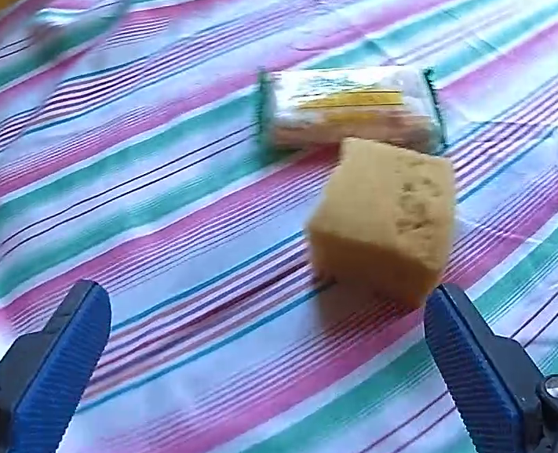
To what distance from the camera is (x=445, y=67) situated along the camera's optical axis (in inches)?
11.63

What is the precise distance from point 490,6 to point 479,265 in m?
0.24

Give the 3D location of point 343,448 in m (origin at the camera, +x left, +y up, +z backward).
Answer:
(-0.026, -0.089, -0.177)

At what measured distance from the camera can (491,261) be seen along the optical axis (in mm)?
219

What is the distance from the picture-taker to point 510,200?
0.24 metres

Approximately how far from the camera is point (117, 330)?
0.21 m

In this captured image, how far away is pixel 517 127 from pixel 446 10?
12.8 cm

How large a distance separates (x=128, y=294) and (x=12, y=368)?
0.457 feet

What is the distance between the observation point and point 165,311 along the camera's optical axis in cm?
21.5

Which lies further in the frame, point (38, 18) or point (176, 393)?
point (38, 18)

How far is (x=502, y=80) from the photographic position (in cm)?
28.6

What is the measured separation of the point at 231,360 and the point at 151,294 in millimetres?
50

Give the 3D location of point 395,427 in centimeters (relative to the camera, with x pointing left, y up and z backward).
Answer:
(-4.7, -8.3, -18.0)

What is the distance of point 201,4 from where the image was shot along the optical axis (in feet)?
1.13

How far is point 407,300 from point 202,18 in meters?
0.26

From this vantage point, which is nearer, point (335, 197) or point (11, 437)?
point (11, 437)

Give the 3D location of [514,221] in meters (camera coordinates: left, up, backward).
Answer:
(-0.122, -0.001, -0.229)

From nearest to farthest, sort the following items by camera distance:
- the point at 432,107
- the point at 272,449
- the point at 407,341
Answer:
the point at 272,449, the point at 407,341, the point at 432,107

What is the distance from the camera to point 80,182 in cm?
25.8

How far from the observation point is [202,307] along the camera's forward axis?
215 millimetres

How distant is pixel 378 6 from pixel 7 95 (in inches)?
11.39

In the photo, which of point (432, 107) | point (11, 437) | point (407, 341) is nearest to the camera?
point (11, 437)

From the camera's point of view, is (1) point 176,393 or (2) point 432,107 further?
(2) point 432,107
